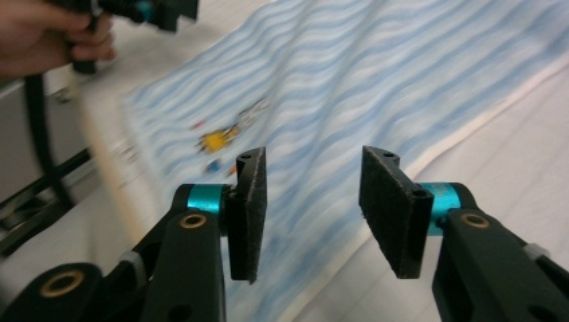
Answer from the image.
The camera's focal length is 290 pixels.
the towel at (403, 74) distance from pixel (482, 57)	5.1 centimetres.
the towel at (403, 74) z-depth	20.1 centimetres.
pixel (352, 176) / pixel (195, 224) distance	11.3 centimetres.
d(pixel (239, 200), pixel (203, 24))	30.9 centimetres.
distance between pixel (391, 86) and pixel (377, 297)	13.3 centimetres.
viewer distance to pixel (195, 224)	6.7 centimetres.
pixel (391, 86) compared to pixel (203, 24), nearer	Pixel (391, 86).
